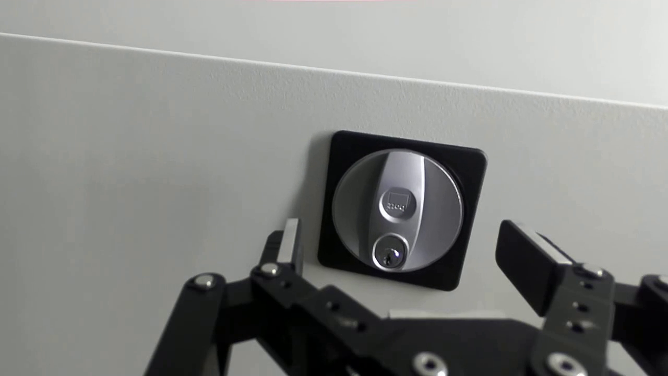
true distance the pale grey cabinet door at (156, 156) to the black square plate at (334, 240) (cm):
13.0
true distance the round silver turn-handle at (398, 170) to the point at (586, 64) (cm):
16.7
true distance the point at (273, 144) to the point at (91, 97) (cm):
12.8
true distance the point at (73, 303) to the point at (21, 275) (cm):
5.0
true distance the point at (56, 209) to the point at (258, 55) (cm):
19.0
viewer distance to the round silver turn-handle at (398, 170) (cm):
20.2
